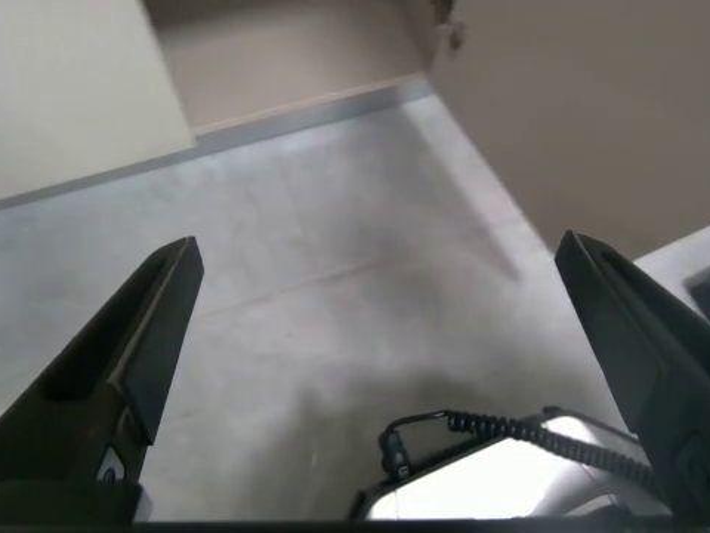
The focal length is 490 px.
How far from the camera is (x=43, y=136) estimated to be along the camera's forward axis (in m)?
0.553

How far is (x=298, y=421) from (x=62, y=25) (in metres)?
0.539

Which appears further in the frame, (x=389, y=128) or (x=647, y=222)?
(x=389, y=128)

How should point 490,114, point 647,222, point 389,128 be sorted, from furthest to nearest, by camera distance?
point 389,128 → point 490,114 → point 647,222

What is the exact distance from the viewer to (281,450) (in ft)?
2.210

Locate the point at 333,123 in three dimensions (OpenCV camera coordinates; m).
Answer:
(-0.035, -0.238, 0.804)

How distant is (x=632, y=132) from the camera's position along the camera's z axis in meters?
0.457

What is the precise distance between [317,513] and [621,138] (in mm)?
588

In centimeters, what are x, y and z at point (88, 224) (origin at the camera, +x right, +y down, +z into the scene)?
(-39.5, -6.2, 70.3)

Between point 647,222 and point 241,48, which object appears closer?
point 647,222

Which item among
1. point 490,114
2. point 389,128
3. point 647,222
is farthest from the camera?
point 389,128

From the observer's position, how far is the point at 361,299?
2.417ft

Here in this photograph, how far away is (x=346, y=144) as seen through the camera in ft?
2.619

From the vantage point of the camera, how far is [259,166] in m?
0.769

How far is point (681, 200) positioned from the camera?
442 millimetres

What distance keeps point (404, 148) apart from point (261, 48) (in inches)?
10.80

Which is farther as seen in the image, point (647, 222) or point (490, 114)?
point (490, 114)

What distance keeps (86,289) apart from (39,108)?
0.895ft

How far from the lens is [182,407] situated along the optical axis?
66.7 centimetres

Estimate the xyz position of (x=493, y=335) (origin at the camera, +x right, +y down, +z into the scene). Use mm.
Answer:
(217, 108, 755)

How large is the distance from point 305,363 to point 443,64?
46.8cm

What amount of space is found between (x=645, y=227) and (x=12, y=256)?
0.805 meters

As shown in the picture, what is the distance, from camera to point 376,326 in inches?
28.78
